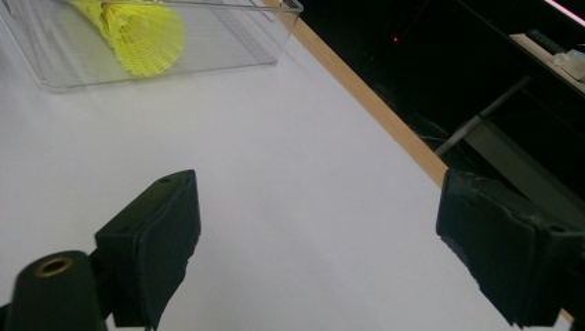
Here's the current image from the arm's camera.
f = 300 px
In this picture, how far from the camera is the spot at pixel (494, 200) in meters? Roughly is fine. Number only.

0.07

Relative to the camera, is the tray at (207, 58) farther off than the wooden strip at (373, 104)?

no

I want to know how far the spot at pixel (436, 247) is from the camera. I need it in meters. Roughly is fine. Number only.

0.31

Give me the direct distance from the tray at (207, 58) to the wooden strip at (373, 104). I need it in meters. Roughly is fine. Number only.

0.27

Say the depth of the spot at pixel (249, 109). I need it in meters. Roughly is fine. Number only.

0.32

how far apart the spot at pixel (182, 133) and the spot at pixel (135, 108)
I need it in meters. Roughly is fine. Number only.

0.04

